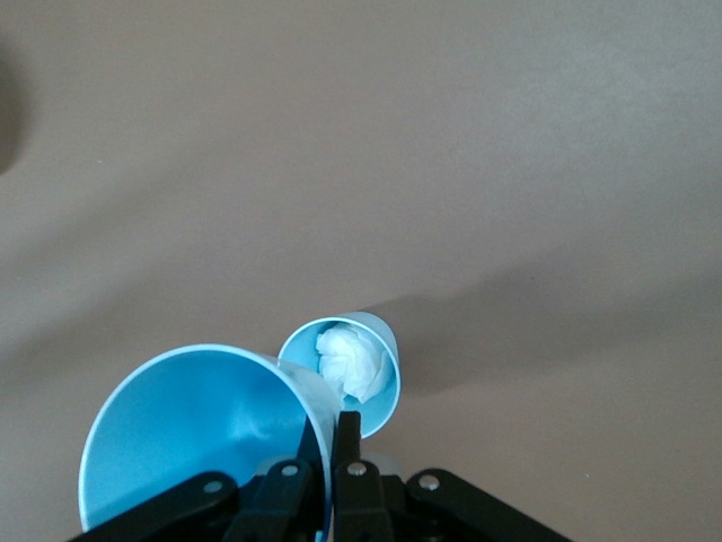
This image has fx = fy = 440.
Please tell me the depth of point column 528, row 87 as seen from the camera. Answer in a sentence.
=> The estimated depth of point column 528, row 87 from the camera is 0.304 m.
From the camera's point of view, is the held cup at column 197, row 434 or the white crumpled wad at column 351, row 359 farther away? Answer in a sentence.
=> Between the white crumpled wad at column 351, row 359 and the held cup at column 197, row 434, the greater distance from the camera belongs to the white crumpled wad.
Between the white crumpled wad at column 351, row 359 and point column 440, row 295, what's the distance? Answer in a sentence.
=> Taking depth into account, the white crumpled wad at column 351, row 359 and point column 440, row 295 are 0.086 m apart.
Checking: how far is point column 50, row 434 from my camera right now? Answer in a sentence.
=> The range from the camera to point column 50, row 434 is 0.413 m.
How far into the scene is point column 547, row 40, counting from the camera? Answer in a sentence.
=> Point column 547, row 40 has a depth from the camera of 0.299 m.
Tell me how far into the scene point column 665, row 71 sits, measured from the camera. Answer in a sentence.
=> From the viewpoint of this photo, point column 665, row 71 is 0.287 m away.
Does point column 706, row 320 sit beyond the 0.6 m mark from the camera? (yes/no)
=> No.
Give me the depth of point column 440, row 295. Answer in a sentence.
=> From the viewpoint of this photo, point column 440, row 295 is 0.328 m away.
